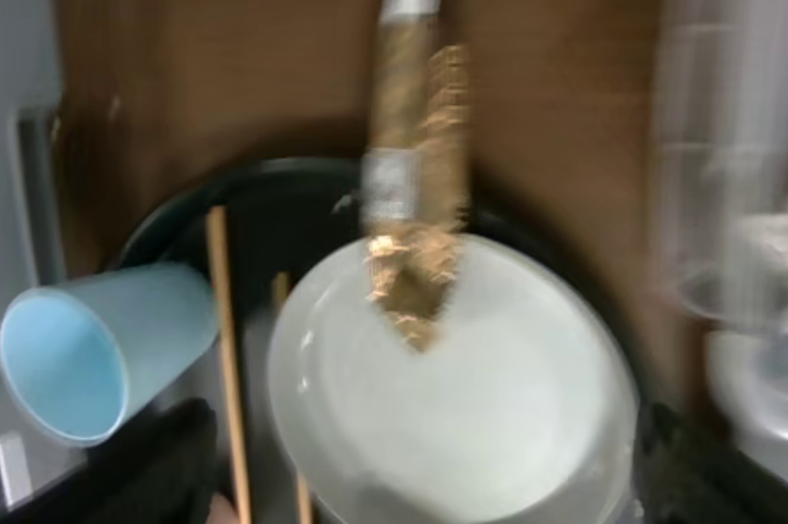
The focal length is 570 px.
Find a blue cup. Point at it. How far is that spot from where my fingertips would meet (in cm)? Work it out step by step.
Where the fingertips would meet: at (421, 430), depth ≈ 9.5 cm
Blue cup: at (78, 342), depth ≈ 29.5 cm
Ahead = object depth − fingertip depth = 29.5 − 9.5 = 20.0 cm
Right of the fingertips ≈ -17.9 cm
Down from the fingertips ≈ 2.8 cm
Straight-line distance = √(ahead² + right² + down²) = √(20.0² + (-17.9)² + 2.8²) = 27.0 cm
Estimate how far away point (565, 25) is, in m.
0.25
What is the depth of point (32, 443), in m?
0.34
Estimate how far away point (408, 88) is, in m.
0.25
